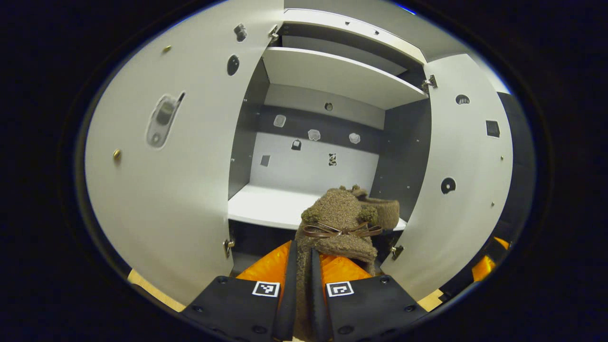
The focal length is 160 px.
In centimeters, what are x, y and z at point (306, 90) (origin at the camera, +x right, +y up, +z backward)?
(1.3, 35.4, -49.2)

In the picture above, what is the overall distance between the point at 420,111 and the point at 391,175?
269 mm

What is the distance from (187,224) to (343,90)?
59.7cm

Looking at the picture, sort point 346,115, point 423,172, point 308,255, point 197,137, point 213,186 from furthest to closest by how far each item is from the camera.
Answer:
point 346,115 → point 423,172 → point 213,186 → point 197,137 → point 308,255

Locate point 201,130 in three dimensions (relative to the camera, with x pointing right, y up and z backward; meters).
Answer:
(-0.120, 0.057, -0.144)

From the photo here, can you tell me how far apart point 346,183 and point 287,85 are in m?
0.49

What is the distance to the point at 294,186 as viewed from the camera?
0.58 meters

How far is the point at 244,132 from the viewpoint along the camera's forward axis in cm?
37.5

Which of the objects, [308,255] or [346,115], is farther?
[346,115]

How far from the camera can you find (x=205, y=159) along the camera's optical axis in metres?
0.17

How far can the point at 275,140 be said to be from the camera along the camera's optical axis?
0.53 m

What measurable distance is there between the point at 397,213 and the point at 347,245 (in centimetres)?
21.0

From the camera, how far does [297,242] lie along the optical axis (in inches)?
5.05

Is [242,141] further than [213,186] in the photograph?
Yes

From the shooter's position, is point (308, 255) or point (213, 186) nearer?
point (308, 255)

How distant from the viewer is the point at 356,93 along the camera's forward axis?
1.504 feet

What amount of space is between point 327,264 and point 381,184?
51.7cm

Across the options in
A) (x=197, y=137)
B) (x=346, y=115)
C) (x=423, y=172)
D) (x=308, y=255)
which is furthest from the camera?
(x=346, y=115)

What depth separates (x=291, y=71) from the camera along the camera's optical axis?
1.230 feet

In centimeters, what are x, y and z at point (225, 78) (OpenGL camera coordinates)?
(-10.4, 14.6, -14.6)

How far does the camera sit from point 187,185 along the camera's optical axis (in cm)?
13.6

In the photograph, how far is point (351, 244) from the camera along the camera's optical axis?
10.4 cm

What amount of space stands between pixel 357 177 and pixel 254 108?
18.94 inches
